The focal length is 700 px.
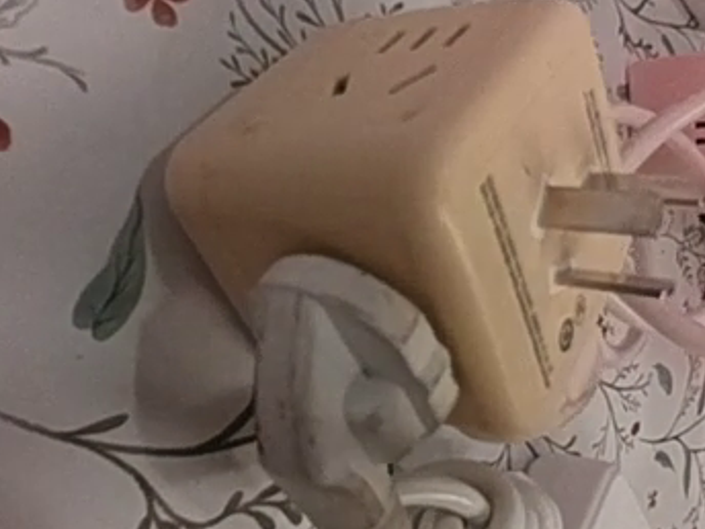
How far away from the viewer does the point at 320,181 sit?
0.289ft

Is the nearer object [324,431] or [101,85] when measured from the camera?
[324,431]

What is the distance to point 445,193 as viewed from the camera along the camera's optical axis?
0.080 m

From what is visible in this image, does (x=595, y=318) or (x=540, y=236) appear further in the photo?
(x=595, y=318)

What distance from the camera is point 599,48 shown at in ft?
0.805

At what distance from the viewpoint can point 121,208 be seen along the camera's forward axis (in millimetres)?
118

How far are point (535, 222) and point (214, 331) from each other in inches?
2.58

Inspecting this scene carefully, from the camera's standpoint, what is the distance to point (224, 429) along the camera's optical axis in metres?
0.132

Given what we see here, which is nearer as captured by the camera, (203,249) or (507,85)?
(507,85)

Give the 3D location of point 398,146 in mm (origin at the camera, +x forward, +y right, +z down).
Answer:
(82, 5, -14)

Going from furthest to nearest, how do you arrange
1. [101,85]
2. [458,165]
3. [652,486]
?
[652,486] > [101,85] > [458,165]

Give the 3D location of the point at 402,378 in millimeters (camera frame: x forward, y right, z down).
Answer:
(88, 6, 15)

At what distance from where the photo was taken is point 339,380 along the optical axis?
0.089 metres

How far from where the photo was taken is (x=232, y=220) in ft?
0.340

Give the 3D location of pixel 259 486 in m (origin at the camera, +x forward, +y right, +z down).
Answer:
(0.137, -0.019, 0.045)

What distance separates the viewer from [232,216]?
103 millimetres

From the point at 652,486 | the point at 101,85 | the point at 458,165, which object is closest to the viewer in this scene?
the point at 458,165

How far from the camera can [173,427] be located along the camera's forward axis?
0.408 ft

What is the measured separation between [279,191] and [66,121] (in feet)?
0.147

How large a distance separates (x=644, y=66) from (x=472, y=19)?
18.3cm

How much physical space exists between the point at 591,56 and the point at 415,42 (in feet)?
0.096

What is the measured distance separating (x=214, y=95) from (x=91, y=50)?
1.05 inches

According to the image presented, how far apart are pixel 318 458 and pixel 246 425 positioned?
0.051 metres
